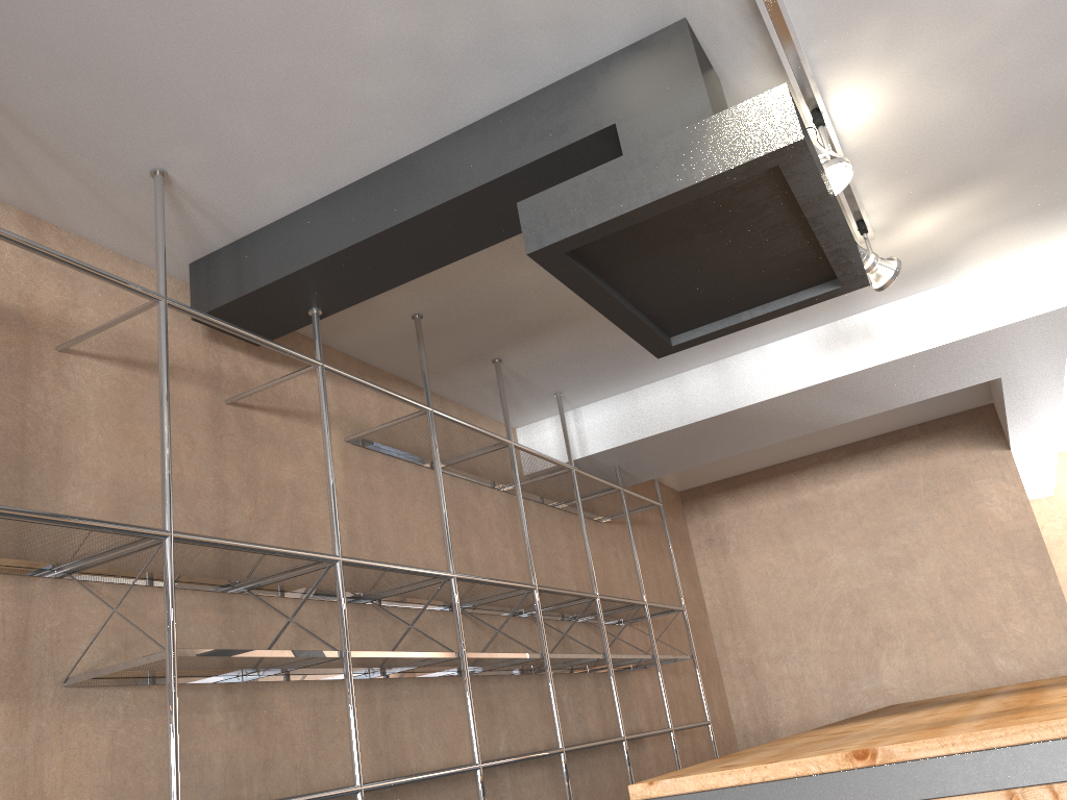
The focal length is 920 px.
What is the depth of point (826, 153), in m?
2.433
